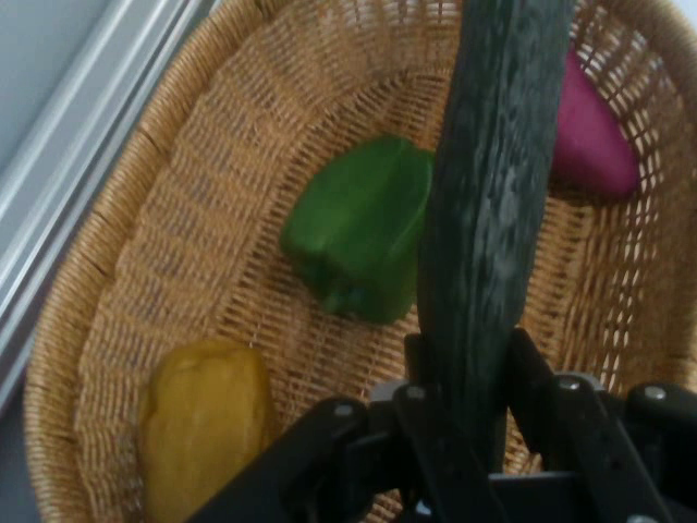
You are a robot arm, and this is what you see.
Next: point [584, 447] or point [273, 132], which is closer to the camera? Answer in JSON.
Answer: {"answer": "point [584, 447]"}
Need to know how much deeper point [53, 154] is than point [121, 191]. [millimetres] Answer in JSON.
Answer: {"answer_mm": 162}
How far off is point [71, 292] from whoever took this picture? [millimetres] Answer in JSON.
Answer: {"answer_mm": 296}
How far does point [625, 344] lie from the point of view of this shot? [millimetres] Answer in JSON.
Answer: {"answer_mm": 293}
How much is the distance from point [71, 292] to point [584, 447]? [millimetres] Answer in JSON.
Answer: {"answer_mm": 248}
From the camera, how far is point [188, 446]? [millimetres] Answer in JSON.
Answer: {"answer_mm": 274}
